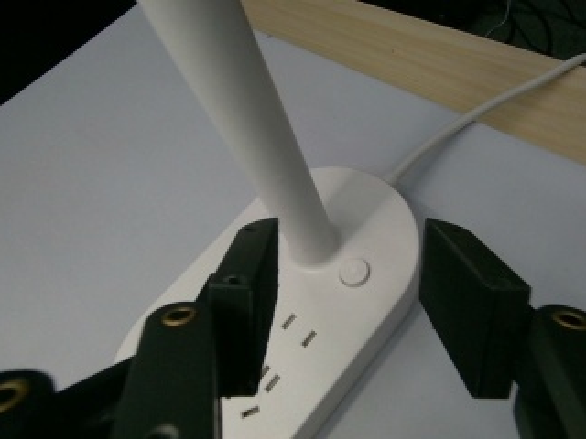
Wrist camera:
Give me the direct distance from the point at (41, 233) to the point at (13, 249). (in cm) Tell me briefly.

The distance from the point at (41, 233) to the point at (13, 249) is 2.4 cm.

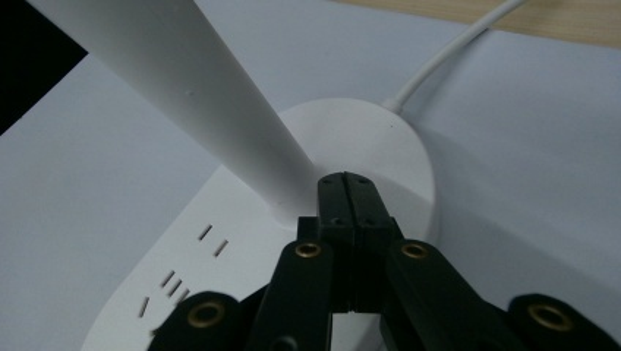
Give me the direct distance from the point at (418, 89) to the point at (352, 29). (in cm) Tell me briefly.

The distance from the point at (418, 89) to the point at (352, 29) is 7.2 cm.

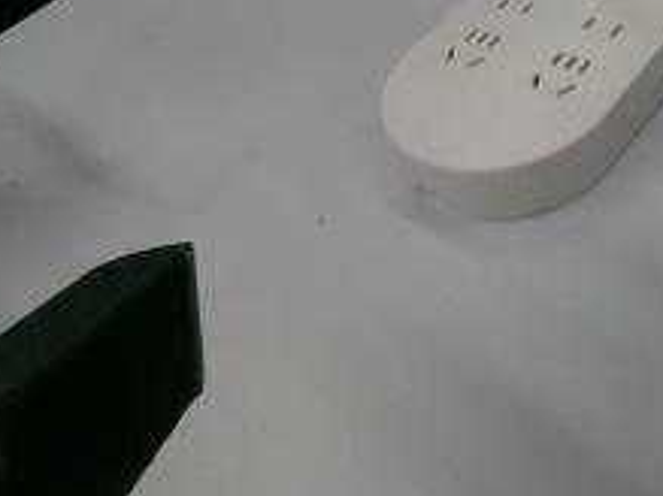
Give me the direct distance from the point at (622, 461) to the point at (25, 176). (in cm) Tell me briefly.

The distance from the point at (622, 461) to the point at (25, 176) is 34.4 cm.

